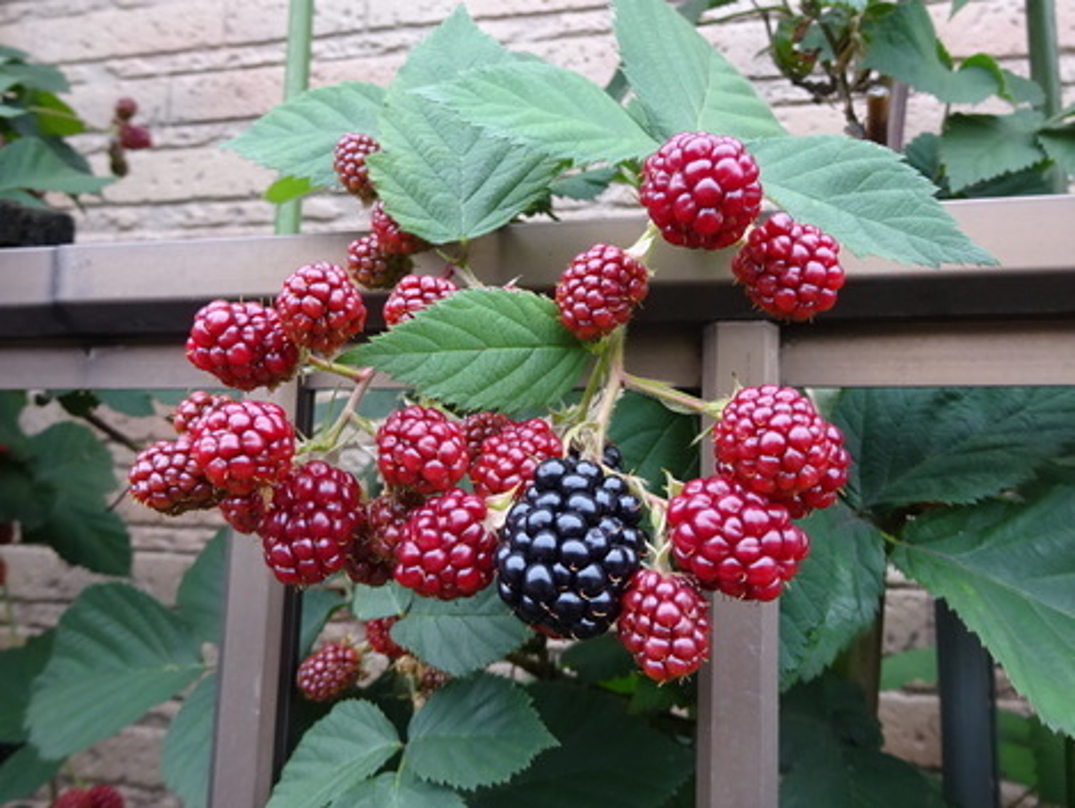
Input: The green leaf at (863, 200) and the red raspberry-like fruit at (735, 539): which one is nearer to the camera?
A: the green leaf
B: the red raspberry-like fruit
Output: B
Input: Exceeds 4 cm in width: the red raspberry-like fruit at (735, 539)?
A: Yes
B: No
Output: B
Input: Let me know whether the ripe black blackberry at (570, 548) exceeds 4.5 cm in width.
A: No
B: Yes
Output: A
